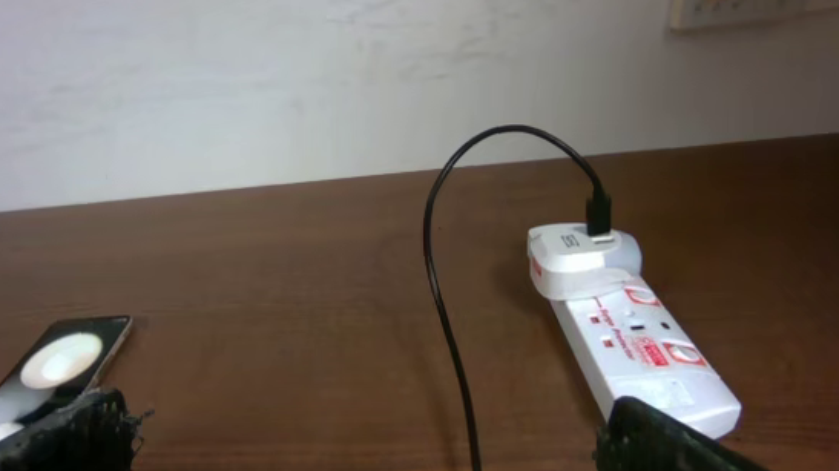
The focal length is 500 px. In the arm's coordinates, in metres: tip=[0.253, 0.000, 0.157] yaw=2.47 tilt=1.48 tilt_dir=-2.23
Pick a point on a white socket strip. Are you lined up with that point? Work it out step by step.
White socket strip: pixel (640, 347)
Where the gripper would land if lowered vertically: below the image
Error right in the image ≈ 0.145 m
Error up in the image ≈ 0.160 m
Image right, in the arm's axes = (cos(yaw), sin(yaw)) = (cos(2.47), sin(2.47)) = (-0.783, 0.622)
Image up, in the arm's axes = (-sin(yaw), cos(yaw)) = (-0.622, -0.783)
Move = error right × image right + error up × image up = 0.145 × (-0.783, 0.622) + 0.160 × (-0.622, -0.783) = (-0.213, -0.035) m
Goal = tip + move = (0.253, 0.000) + (-0.213, -0.035) = (0.040, -0.035) m
Distance to move = √((-0.213)² + (-0.035)²) = 0.216 m
Lined up (within 0.02 m)? 0.216 ≥ 0.02, so no
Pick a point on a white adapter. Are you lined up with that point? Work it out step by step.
White adapter: pixel (579, 255)
Where the gripper would land if lowered vertically: below the image
Error right in the image ≈ 0.127 m
Error up in the image ≈ 0.218 m
Image right, in the arm's axes = (cos(yaw), sin(yaw)) = (cos(2.47), sin(2.47)) = (-0.783, 0.622)
Image up, in the arm's axes = (-sin(yaw), cos(yaw)) = (-0.622, -0.783)
Move = error right × image right + error up × image up = 0.127 × (-0.783, 0.622) + 0.218 × (-0.622, -0.783) = (-0.235, -0.092) m
Goal = tip + move = (0.253, 0.000) + (-0.235, -0.092) = (0.018, -0.092) m
Distance to move = √((-0.235)² + (-0.092)²) = 0.252 m
Lined up (within 0.02 m)? 0.252 ≥ 0.02, so no
